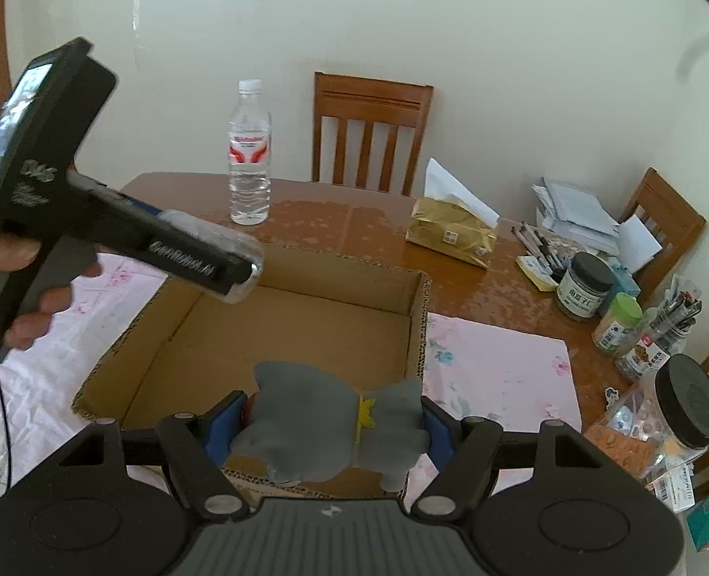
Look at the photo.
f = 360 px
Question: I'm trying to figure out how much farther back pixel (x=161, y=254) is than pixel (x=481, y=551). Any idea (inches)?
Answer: 4.1 in

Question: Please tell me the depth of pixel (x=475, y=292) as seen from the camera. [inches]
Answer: 18.7 in

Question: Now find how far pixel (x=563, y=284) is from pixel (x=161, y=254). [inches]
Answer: 19.7 in

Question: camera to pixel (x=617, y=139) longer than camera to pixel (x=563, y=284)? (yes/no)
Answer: yes

